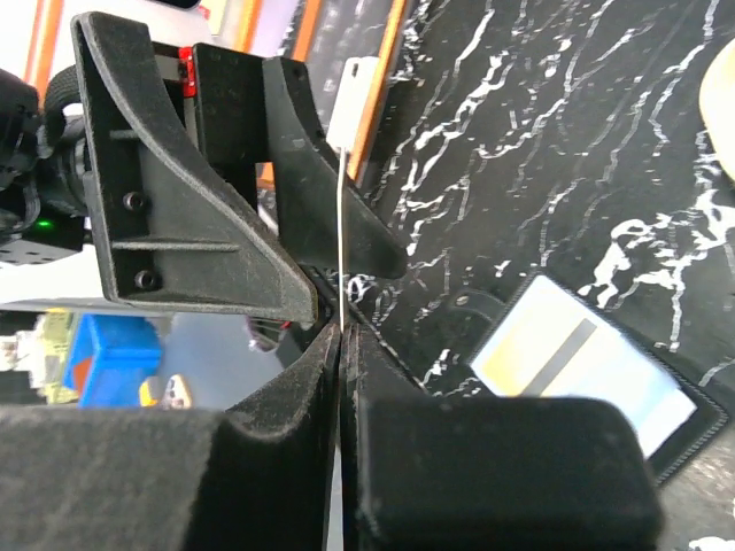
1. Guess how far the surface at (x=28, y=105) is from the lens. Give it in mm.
Roughly 197 mm.
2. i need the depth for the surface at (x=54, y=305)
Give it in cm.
About 70 cm from the camera.
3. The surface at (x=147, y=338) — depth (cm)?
It's 85 cm away.
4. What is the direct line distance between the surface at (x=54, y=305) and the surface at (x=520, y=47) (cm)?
Straight line: 74 cm.
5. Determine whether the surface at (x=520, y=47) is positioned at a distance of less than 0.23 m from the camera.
no
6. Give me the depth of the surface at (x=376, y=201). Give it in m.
0.49 m.
